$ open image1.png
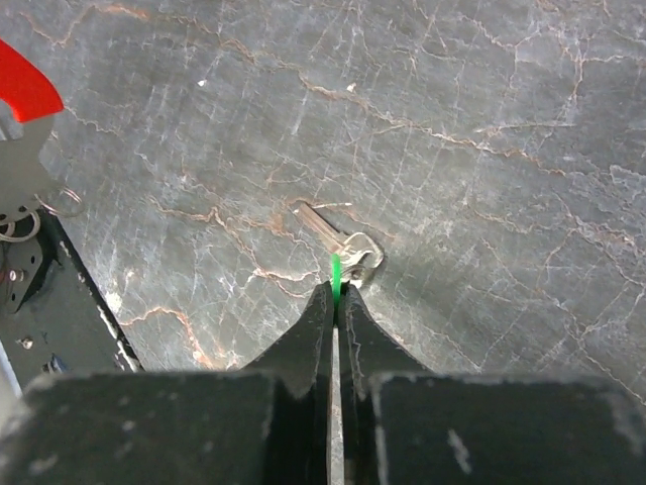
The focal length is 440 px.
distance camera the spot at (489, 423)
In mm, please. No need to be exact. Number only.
30

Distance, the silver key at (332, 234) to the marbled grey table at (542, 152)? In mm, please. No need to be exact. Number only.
97

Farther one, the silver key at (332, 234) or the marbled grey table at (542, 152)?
silver key

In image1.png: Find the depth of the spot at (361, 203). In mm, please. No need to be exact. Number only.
202

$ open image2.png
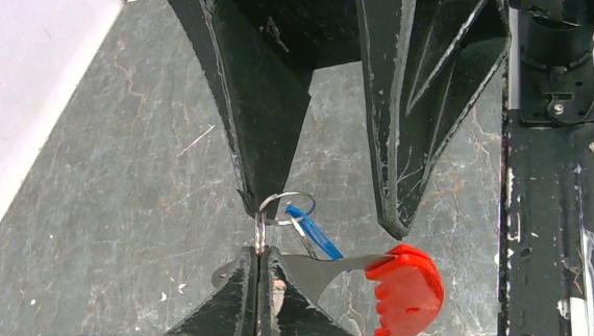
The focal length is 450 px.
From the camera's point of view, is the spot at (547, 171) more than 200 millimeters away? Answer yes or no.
yes

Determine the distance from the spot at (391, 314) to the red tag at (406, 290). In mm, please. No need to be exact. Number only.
17

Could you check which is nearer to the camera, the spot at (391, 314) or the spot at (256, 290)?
spot at (256, 290)

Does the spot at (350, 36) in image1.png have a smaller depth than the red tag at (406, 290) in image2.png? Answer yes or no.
no

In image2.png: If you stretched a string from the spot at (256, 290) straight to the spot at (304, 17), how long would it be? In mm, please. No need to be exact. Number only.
120

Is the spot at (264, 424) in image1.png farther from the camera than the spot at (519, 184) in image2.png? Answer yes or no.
no

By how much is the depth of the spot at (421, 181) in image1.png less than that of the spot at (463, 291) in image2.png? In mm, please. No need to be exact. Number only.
233

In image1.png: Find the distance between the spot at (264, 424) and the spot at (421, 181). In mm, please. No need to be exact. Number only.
166

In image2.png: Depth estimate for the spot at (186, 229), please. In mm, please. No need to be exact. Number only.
553

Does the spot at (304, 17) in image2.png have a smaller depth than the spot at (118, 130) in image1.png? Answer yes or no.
yes

